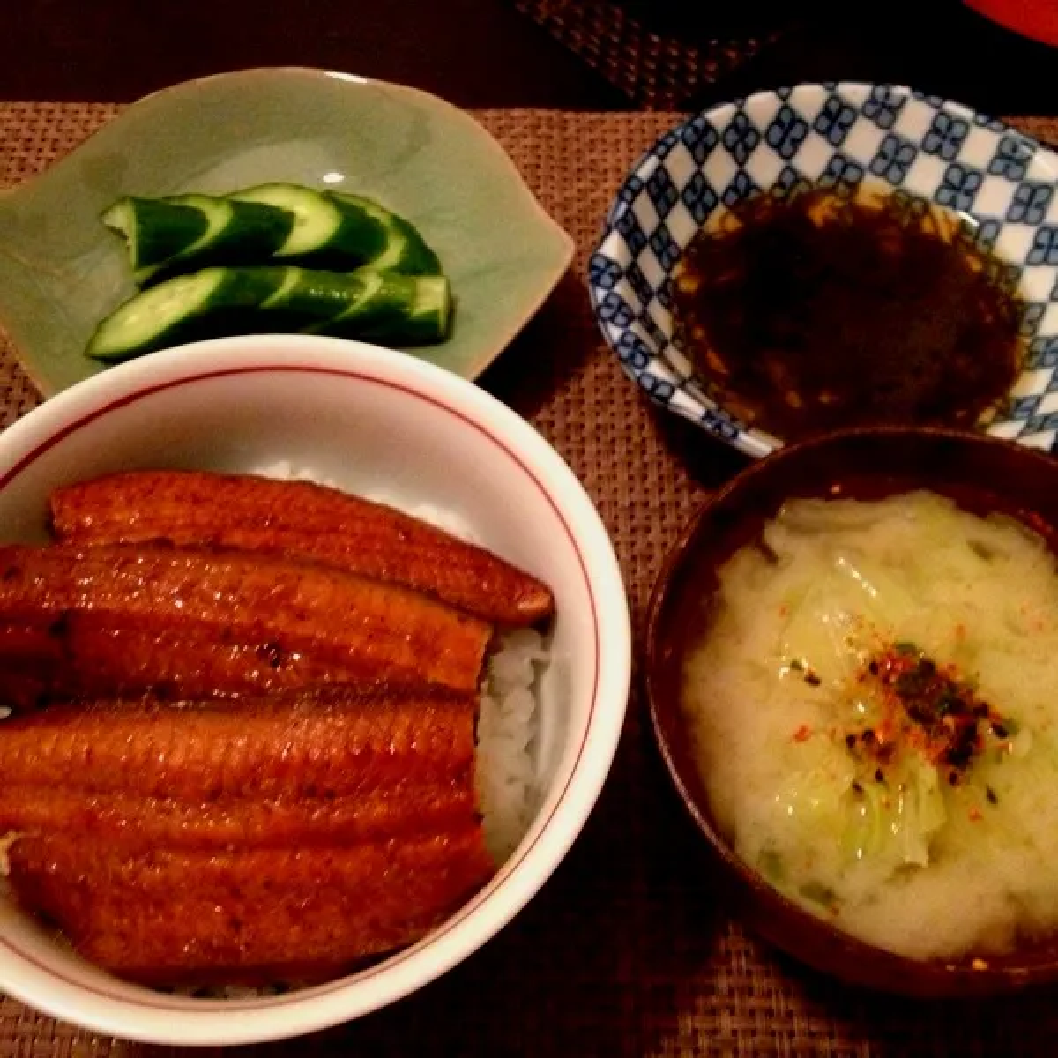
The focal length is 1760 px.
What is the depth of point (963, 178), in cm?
47.8
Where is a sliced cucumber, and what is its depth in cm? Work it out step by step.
Location: (277, 307)
Edges: (97, 328), (450, 300)
Size in pixels = sqrt((450 - 97)^2 + (328 - 300)^2) = 354 px
Actual size: about 9.2 cm
Depth = focal length * actual size / size in pixels = 1760 * 9.2 / 354 = 45.7 cm
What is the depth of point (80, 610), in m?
0.349
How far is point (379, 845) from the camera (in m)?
0.325
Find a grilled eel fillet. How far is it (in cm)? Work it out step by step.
Location: (298, 535)
Edges: (59, 489), (549, 591)
Size in pixels = sqrt((549 - 59)^2 + (591 - 489)^2) = 501 px
Actual size: about 10.5 cm
Depth = focal length * actual size / size in pixels = 1760 * 10.5 / 501 = 36.9 cm
